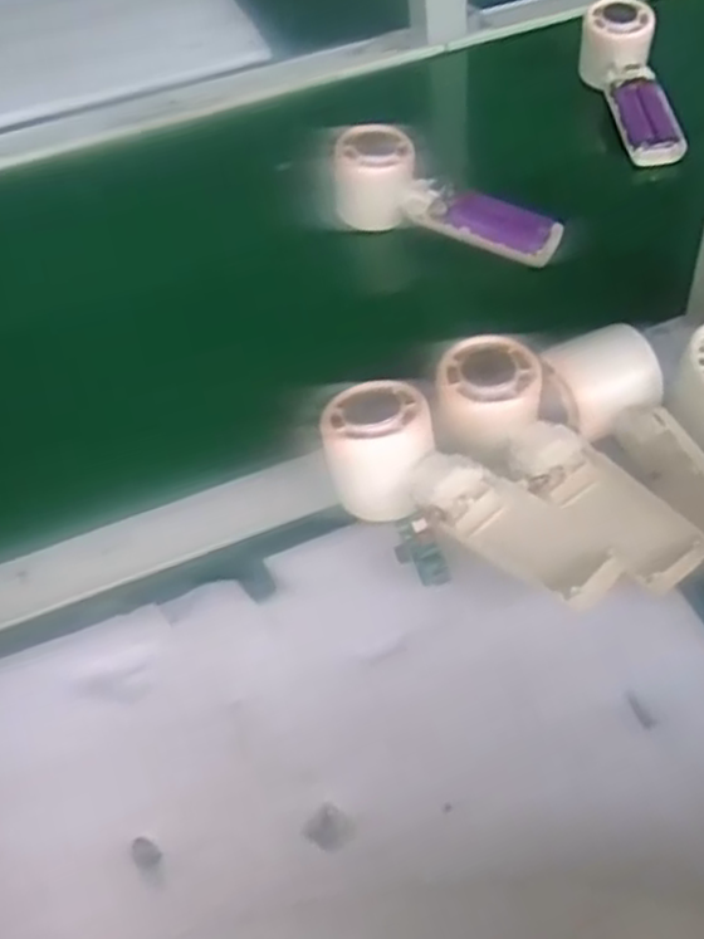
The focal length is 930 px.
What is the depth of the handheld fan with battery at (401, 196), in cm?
63.8
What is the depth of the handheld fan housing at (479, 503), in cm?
45.9
